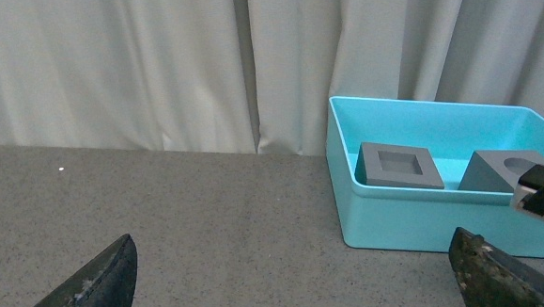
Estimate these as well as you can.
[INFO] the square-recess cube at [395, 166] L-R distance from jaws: right 0.176 meters
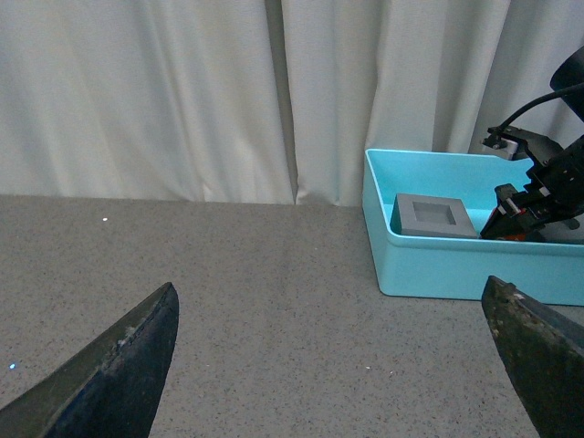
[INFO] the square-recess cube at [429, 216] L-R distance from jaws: right 0.174 meters
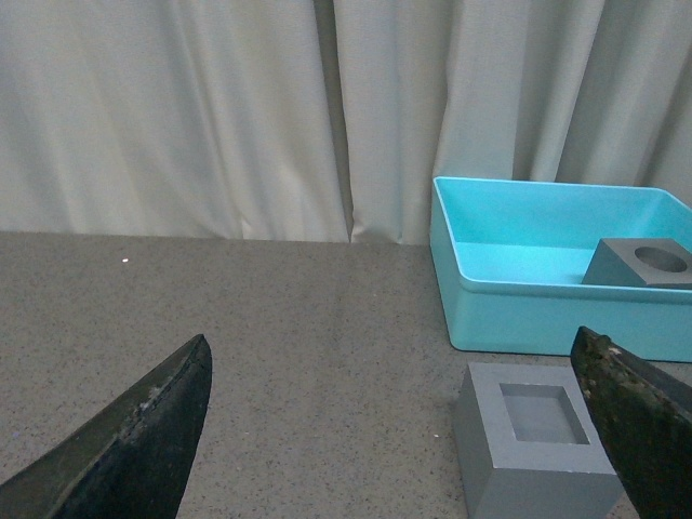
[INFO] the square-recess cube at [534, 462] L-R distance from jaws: right 0.112 meters
